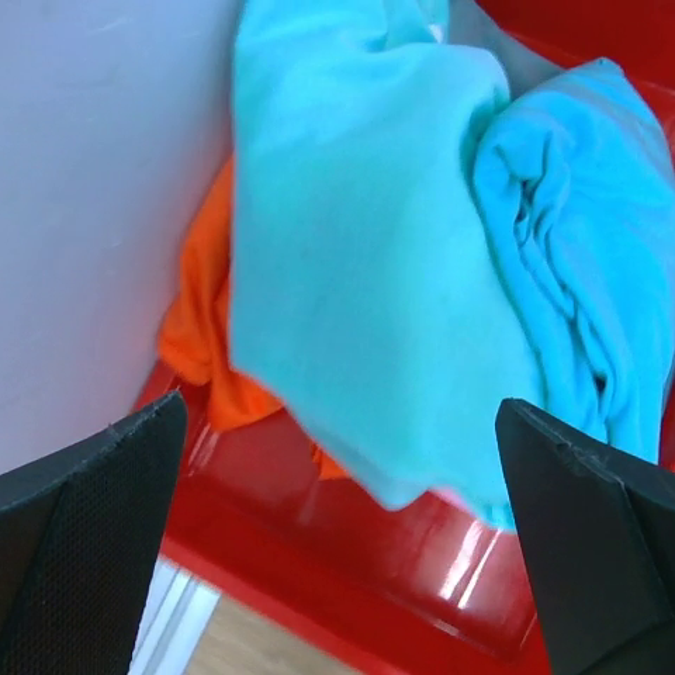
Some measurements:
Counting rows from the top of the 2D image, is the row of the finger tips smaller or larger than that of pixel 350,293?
larger
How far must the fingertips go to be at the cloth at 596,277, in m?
about 0.176 metres
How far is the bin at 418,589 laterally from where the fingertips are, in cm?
4.3 centimetres to the right
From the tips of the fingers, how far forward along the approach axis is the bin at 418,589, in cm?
about 2.4 centimetres
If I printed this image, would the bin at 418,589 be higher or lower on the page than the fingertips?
lower
